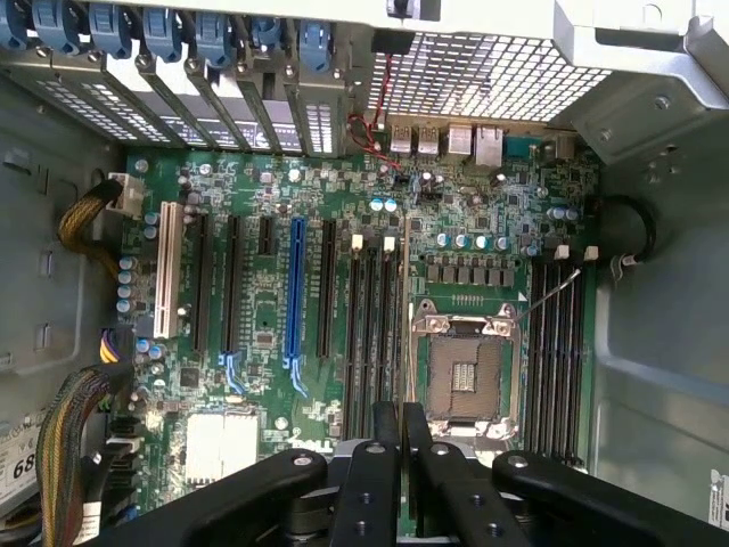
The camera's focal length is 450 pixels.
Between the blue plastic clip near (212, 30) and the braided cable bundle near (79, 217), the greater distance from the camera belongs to the braided cable bundle.
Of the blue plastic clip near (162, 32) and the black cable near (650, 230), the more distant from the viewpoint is the black cable.
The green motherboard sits thirty centimetres from the camera.
